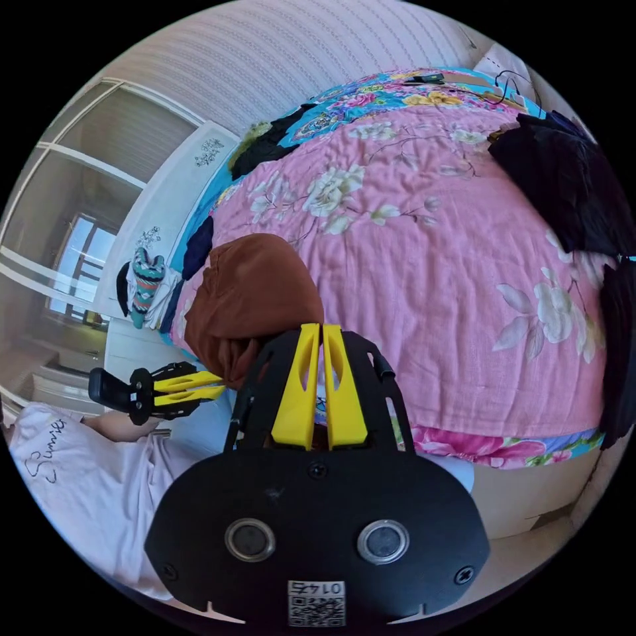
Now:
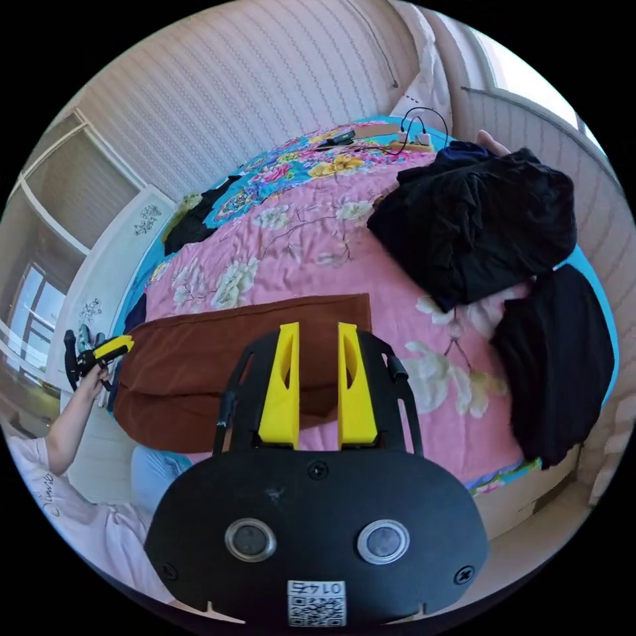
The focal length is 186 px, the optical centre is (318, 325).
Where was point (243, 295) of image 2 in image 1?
[349, 195]
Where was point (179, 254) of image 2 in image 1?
[251, 174]
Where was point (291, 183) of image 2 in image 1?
[384, 107]
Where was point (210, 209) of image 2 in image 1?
[283, 133]
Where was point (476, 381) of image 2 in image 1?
[589, 327]
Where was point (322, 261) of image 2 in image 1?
[445, 172]
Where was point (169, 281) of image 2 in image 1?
[243, 196]
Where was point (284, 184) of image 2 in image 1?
[376, 108]
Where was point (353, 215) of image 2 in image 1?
[469, 141]
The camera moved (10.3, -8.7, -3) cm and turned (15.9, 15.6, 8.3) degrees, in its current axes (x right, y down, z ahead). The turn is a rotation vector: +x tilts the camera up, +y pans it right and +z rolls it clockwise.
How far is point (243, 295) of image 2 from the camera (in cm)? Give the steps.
Same point in image 1: (349, 195)
Lens distortion: too large to triangulate
Depth by eye ≈ 38.8 cm
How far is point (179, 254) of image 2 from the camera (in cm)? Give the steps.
Same point in image 1: (251, 174)
Lens distortion: too large to triangulate
Depth by eye ≈ 66.7 cm
